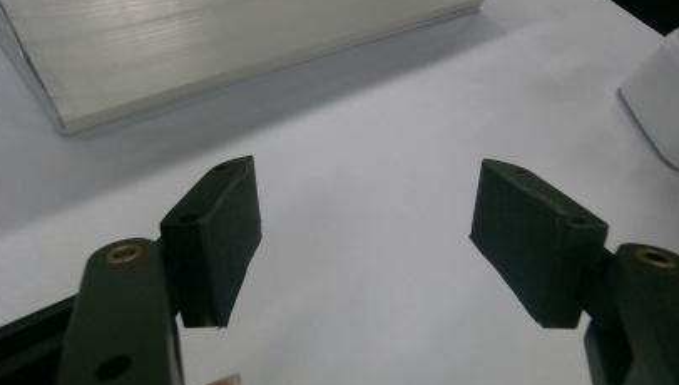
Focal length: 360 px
- What distance separates point (602, 287) from the camera? Write numbers in words.
- Seven centimetres.
- How far is point (418, 226) to point (156, 112)? Write numbers in words.
- Eighteen centimetres.
- Distance of point (30, 374) from the lens? Write numbers in words.
- Six centimetres.
- Could you estimate how far point (547, 275) is from the camera? Write numbers in words.
- Eight centimetres.
- Measure the straight-line distance from point (127, 89) to point (30, 374). Write numbers in words.
- Twenty centimetres.
- Estimate depth: point (127, 89). Write numbers in words.
- Twenty-two centimetres.
- Camera-to-point (156, 112) range? Write numbers in words.
- Twenty-three centimetres.
- What's the camera's distance to point (544, 332)? Write numbers in words.
- Twenty-one centimetres.
